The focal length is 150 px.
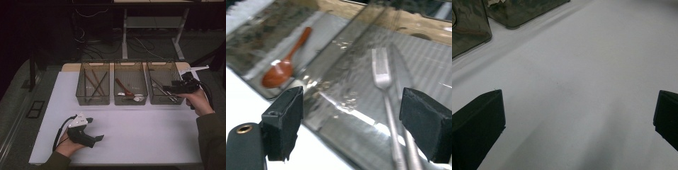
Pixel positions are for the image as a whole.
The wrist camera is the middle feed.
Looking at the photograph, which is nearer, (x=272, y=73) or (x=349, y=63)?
(x=349, y=63)

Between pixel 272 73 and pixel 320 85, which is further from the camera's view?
pixel 272 73

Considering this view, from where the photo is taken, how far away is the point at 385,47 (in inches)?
10.79

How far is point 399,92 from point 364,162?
106 mm

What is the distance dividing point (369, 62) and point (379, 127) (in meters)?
0.109

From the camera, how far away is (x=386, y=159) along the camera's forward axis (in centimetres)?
17.7

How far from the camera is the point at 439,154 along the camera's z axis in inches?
2.66

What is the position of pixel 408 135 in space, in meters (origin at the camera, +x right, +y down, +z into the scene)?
(0.083, 0.060, 0.183)

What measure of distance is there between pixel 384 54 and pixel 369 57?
34mm

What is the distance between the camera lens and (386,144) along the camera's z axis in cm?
18.6

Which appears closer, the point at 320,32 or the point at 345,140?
the point at 345,140

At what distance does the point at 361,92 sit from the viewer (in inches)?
9.08

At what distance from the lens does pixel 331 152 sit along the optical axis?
19.1 cm

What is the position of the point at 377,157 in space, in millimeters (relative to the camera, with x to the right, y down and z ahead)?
(45, 85, 180)

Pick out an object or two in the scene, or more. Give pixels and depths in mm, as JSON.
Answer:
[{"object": "silver-grey fork", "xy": [383, 76], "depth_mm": 240}, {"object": "reddish-brown spoon", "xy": [282, 69], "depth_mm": 246}]

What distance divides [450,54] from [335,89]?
0.193 m

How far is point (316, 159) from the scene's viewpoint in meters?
0.190

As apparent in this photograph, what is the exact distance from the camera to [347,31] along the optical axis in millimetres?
212
